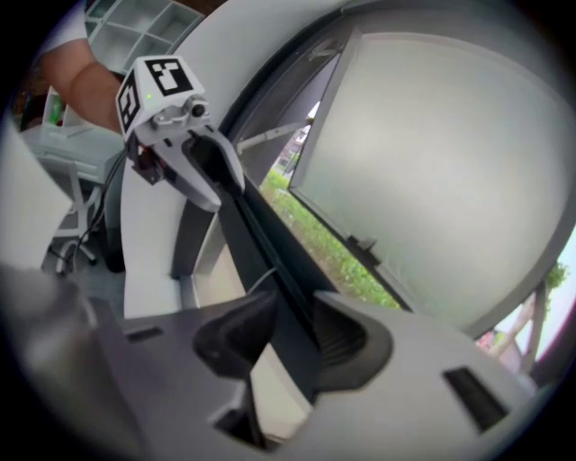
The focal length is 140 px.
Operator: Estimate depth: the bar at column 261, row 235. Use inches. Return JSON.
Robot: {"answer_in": 6.7}
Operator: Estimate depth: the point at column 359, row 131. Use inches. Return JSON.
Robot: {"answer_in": 13.7}
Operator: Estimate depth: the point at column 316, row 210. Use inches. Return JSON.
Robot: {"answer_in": 19.5}
